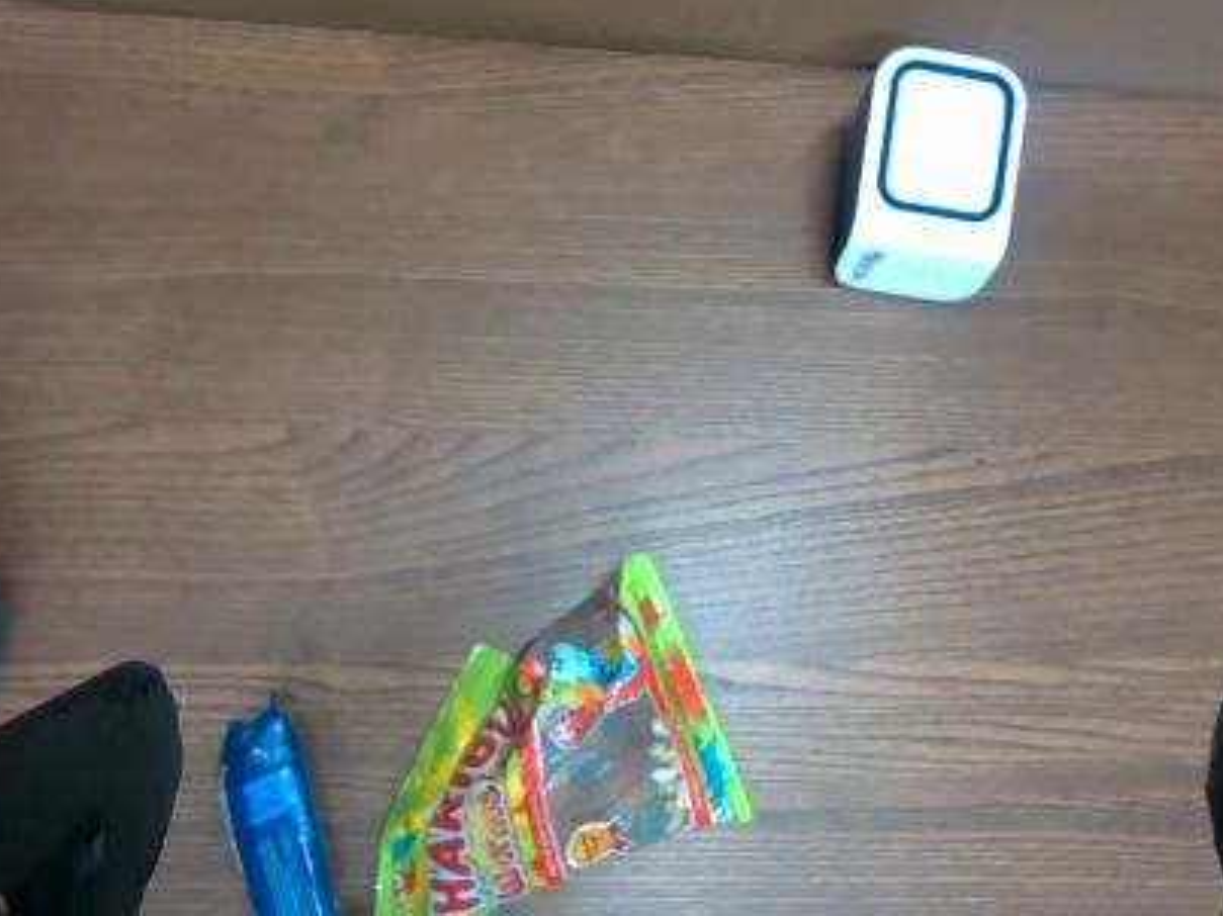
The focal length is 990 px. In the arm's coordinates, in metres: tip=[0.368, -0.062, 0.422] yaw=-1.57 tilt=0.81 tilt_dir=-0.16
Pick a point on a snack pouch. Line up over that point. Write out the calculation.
Snack pouch: pixel (575, 762)
Going straight down, the gripper lands at: (541, 723)
Offset right in the image ~ 0.016 m
Offset up in the image ~ -0.017 m
Image right, in the arm's axes = (cos(yaw), sin(yaw)) = (cos(-1.57), sin(-1.57)) = (0.001, -1.000)
Image up, in the arm's axes = (-sin(yaw), cos(yaw)) = (1.000, 0.001)
Move = offset right * image right + offset up * image up = 0.016 * (0.001, -1.000) + (-0.017) * (1.000, 0.001) = (-0.017, -0.016) m
Goal = tip + move = (0.368, -0.062) + (-0.017, -0.016) = (0.351, -0.078) m
Distance to move = sqrt((-0.017)**2 + (-0.016)**2) = 0.023 m
Lined up before moving (within 0.02 m)? 0.023 >= 0.02, so no
